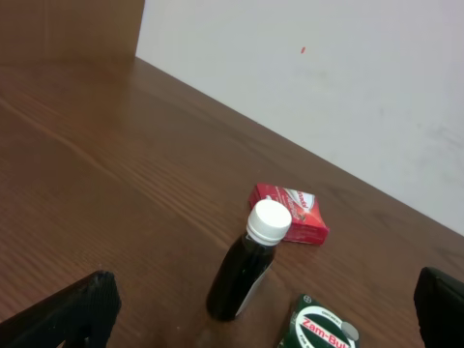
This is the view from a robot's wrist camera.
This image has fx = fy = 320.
1. Am I closer to the red box near (307, 231) or to the dark bottle near (249, 256)? Tell me briefly.
The dark bottle is the nearer one.
2. Please find the distance between the white cap near (269, 223) and the gripper's fingertips. Tell me briefly.
About 12.2 centimetres.
3. What is the vertical displacement of the green Zam-Buk box near (318, 330) from the gripper axis in the gripper's own frame? Tell me briefly.
A correction of 16.1 centimetres down.
4. How far is it, along the gripper's heading, from the fingertips to the green Zam-Buk box near (318, 330)? Tell me briefly.
That'd be 10.8 centimetres.
5. The green Zam-Buk box near (318, 330) sideways from the fingers: how far? Tell me briefly.
Something like 5.0 centimetres to the right.
